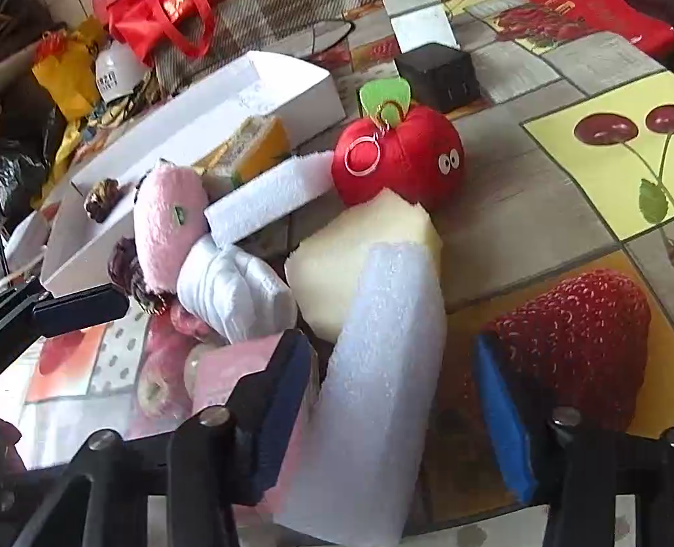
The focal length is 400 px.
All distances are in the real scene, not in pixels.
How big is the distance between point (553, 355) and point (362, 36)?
46.0 cm

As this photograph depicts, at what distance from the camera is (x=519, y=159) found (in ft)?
0.618

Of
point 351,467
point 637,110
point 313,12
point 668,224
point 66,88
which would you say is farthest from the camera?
point 66,88

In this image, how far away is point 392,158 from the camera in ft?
0.546

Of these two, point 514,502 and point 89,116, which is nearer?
point 514,502

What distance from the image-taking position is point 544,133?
0.636 ft

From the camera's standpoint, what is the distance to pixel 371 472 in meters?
0.089

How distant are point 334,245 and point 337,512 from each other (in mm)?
103

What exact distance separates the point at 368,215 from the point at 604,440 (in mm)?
124

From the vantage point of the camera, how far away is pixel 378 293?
110mm

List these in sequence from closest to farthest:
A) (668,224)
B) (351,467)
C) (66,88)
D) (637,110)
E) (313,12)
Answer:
(351,467)
(668,224)
(637,110)
(313,12)
(66,88)

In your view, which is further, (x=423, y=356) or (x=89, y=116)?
(x=89, y=116)

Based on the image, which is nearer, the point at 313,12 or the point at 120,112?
the point at 313,12

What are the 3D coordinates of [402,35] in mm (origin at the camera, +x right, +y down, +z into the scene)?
(56, -219, 322)

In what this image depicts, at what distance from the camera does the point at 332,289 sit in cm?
15.1

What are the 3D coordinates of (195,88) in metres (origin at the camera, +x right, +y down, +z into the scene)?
(-0.180, -0.219, 0.435)

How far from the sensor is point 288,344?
0.358 feet

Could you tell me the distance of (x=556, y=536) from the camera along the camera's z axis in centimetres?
4.5

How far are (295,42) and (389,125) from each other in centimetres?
48.5

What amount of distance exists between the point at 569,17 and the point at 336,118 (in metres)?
0.240

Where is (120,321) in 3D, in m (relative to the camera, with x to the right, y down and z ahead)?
(-0.146, 0.035, 0.242)

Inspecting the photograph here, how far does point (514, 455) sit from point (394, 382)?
0.035 metres

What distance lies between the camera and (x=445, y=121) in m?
0.174
